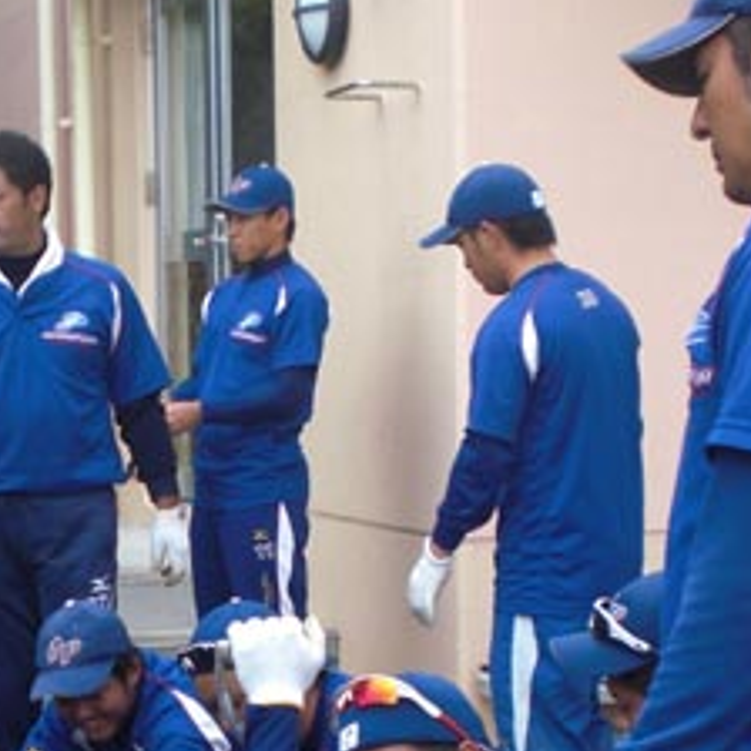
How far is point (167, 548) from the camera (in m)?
5.205
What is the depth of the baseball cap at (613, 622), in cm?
405.0
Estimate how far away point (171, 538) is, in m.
5.205
